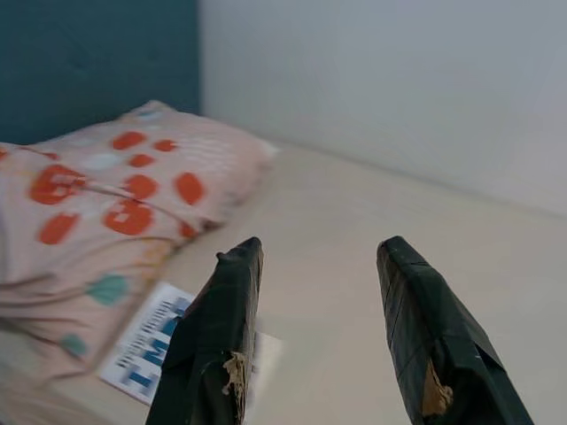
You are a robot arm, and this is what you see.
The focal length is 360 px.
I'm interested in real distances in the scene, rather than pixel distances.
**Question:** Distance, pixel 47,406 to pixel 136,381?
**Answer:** Approx. 11.9 centimetres

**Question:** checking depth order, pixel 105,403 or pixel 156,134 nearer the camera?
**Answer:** Pixel 105,403

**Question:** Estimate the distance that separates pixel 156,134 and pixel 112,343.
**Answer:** Approx. 41.7 centimetres

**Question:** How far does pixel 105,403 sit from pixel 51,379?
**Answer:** Approx. 8.3 centimetres

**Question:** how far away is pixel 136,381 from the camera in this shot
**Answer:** Approx. 43.8 centimetres

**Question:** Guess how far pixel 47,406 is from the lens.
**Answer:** Approx. 44.5 centimetres

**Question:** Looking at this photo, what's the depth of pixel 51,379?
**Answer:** Approx. 44.6 centimetres

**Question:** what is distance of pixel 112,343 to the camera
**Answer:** Approx. 47.2 centimetres

